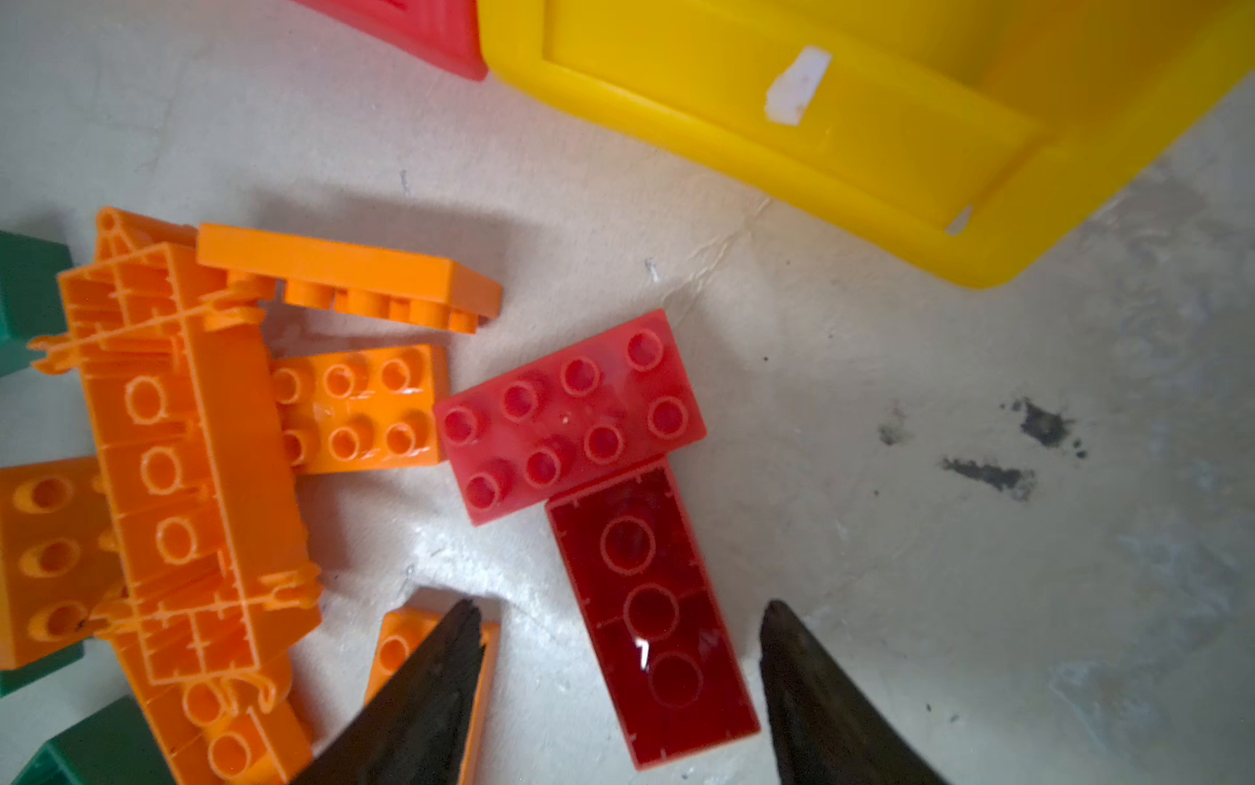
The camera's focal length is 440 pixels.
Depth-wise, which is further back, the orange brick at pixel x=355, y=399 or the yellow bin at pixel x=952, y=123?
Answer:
orange brick
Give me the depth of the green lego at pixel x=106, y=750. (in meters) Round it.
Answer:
0.13
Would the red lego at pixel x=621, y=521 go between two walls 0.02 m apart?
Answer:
No.
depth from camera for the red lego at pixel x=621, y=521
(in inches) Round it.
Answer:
4
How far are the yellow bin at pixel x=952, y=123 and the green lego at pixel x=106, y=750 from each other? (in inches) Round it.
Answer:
10
